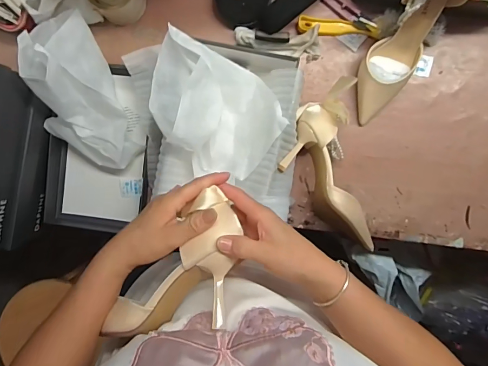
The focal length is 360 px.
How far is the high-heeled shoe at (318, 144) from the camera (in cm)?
60.3
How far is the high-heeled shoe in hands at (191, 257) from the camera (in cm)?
40.2
